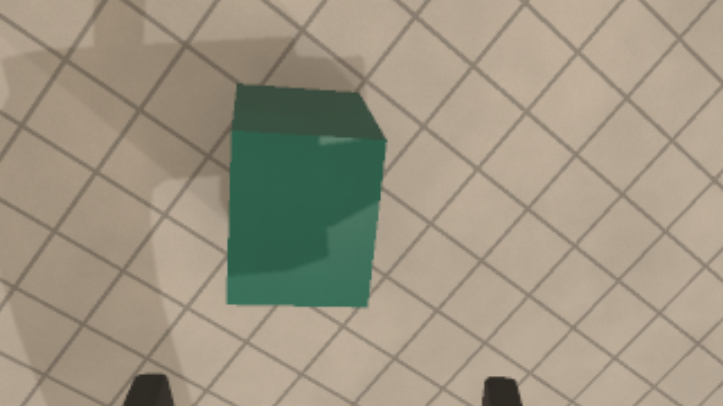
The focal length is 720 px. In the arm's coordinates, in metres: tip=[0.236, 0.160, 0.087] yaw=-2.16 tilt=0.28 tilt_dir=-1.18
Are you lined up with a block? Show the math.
Block: pixel (302, 197)
Where the gripper would land: (301, 222)
Offset right in the image ≈ 0.001 m
Offset up in the image ≈ 0.008 m
Image right, in the arm's axes = (cos(yaw), sin(yaw)) = (cos(-2.16), sin(-2.16)) = (-0.556, -0.831)
Image up, in the arm's axes = (-sin(yaw), cos(yaw)) = (0.831, -0.556)
Move = offset right × image right + offset up × image up = 0.001 × (-0.556, -0.831) + 0.008 × (0.831, -0.556) = (0.006, -0.005) m
Goal = tip + move = (0.236, 0.160) + (0.006, -0.005) = (0.242, 0.155) m
Length of the move = √(0.006² + (-0.005)²) = 0.008 m
Lined up (within 0.02 m)? 0.008 < 0.02, so yes
